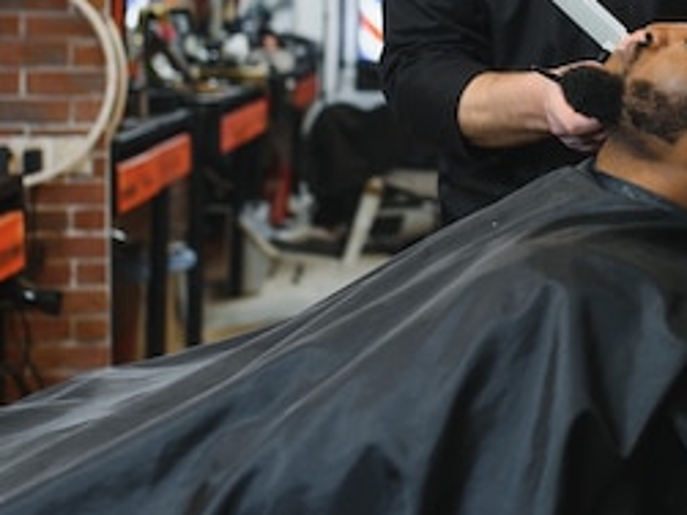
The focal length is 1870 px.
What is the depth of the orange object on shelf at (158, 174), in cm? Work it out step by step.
Endpoints: (114, 192), (192, 153)
True span ≈ 22.3 cm
Span in the image = √((192 − 114)² + (192 − 153)²) = 87 px
Depth = focal length × true span / span in the image = 1870 × 22.3 / 87 = 479.3 cm
